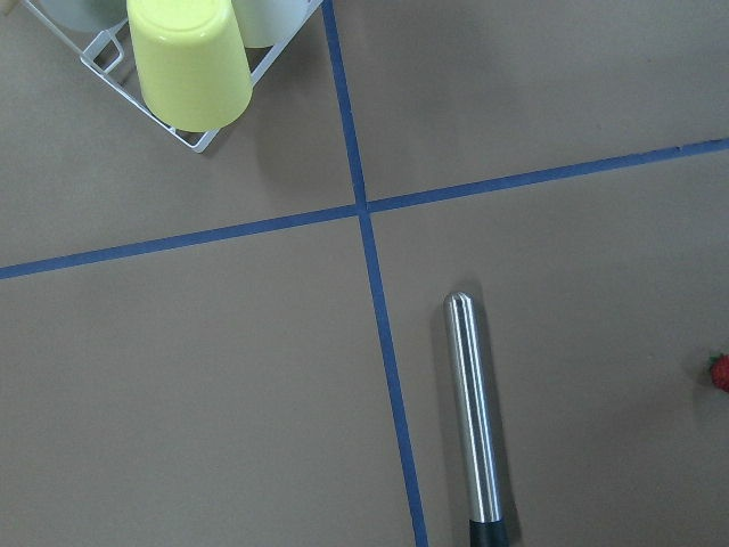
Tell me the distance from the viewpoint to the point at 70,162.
Estimated at 45.2 cm.
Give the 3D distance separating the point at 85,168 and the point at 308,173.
~19.1 cm
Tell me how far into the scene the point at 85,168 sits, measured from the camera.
Approximately 45.1 cm.
